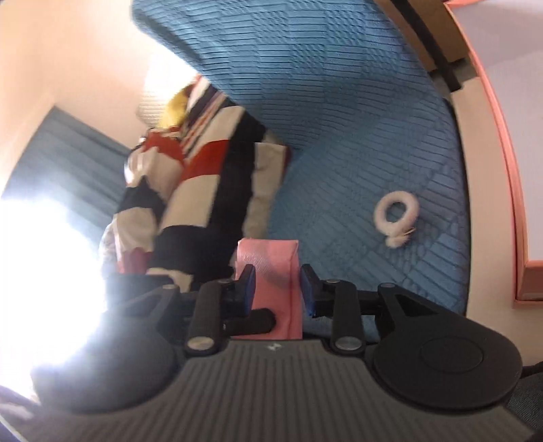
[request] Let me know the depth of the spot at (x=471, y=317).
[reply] roughly 15.4 cm
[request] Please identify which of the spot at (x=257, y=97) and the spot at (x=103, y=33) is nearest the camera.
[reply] the spot at (x=257, y=97)
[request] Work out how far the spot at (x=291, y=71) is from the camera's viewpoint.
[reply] roughly 37.6 cm
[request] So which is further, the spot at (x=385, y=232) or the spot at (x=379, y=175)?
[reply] the spot at (x=379, y=175)
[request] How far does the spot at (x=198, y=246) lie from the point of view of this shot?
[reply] roughly 41.8 cm
